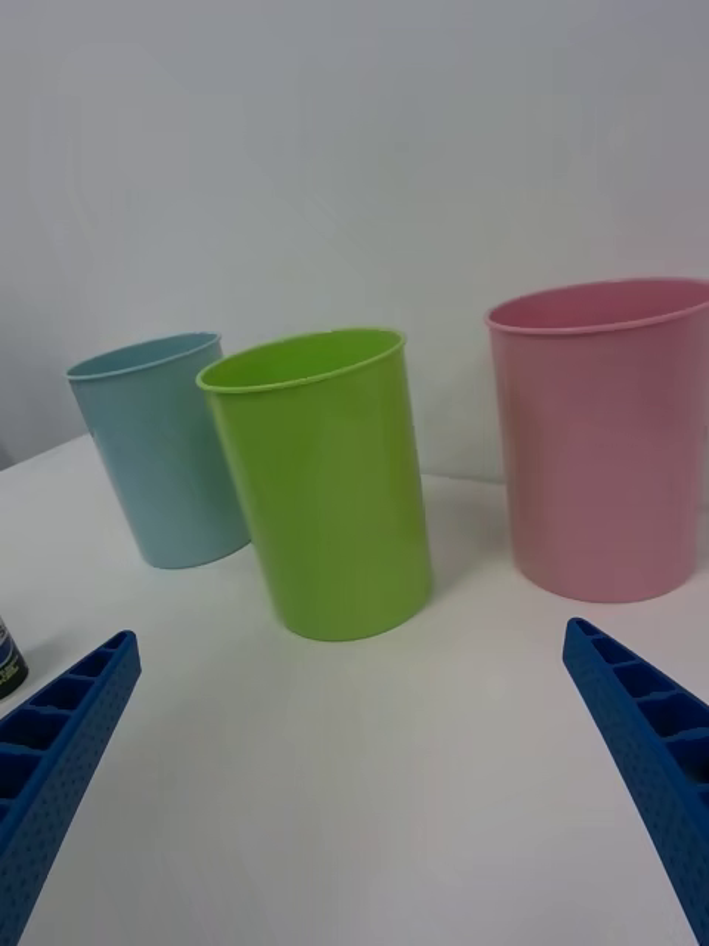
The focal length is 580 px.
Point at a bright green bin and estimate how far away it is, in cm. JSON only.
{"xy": [325, 482], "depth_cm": 40.2}
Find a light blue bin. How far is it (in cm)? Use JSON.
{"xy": [158, 447], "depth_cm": 55.7}
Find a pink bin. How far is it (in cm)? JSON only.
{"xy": [604, 435], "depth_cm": 36.9}
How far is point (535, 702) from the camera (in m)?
0.374
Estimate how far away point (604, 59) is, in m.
0.397
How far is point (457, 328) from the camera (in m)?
0.574
